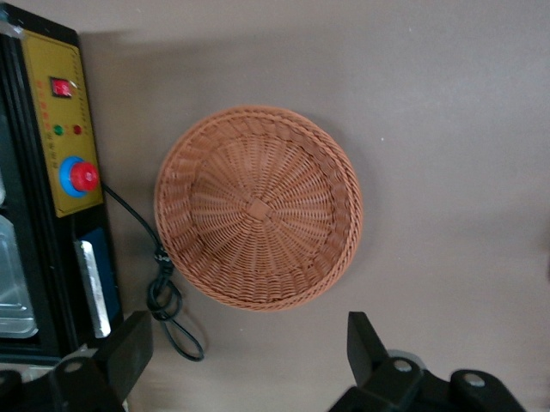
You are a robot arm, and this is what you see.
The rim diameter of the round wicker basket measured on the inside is 27.3 cm.
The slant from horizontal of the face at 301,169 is 4°.
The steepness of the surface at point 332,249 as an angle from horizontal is 57°.
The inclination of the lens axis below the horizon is 74°.
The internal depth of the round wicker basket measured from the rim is 4.3 cm.
